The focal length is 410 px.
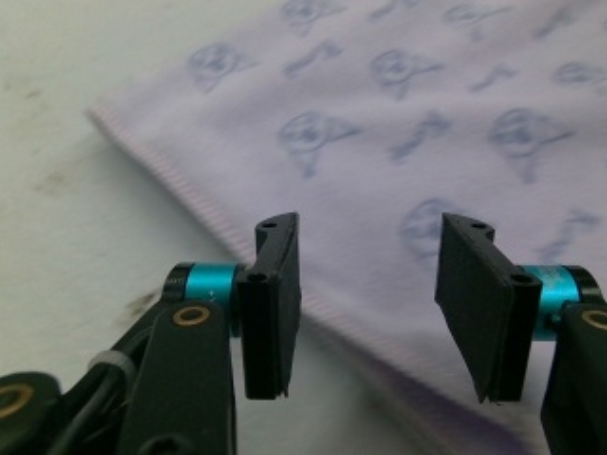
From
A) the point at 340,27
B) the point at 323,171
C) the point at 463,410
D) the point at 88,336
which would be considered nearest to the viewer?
the point at 463,410

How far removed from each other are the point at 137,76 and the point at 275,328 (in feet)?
0.552

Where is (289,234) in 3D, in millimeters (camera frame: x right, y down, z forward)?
(-3, 1, 92)

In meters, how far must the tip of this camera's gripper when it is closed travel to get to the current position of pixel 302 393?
0.046

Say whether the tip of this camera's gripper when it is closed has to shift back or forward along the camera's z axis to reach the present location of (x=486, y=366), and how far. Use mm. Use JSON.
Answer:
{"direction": "back", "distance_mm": 40}

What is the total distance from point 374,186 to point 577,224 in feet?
0.247

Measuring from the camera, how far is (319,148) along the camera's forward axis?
0.167m

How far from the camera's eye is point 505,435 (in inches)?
3.68

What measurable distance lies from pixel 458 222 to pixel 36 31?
23.2 cm

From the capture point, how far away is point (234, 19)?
0.720ft

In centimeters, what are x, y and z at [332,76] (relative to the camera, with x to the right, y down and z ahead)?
(1.4, -7.0, 19.0)

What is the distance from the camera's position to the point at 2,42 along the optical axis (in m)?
0.212

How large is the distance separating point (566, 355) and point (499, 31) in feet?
0.647

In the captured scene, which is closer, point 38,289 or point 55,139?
point 38,289

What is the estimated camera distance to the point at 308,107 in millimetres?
182

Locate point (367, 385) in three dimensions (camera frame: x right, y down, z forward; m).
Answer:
(0.019, 0.047, 0.122)

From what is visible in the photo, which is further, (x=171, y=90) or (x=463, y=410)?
(x=171, y=90)

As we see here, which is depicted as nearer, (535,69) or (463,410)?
(463,410)

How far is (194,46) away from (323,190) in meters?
0.111

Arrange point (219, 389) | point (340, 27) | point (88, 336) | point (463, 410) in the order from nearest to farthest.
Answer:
point (219, 389), point (463, 410), point (88, 336), point (340, 27)

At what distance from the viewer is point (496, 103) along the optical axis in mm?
176

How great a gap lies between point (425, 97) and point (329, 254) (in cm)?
9.3

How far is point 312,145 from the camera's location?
16.9cm

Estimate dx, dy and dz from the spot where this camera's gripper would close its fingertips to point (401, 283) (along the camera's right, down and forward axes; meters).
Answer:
(0.013, 0.010, 0.012)

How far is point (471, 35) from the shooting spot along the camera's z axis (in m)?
0.204

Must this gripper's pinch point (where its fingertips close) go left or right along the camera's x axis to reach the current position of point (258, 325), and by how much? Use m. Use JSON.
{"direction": "left", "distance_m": 0.025}

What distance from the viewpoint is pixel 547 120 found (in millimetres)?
170
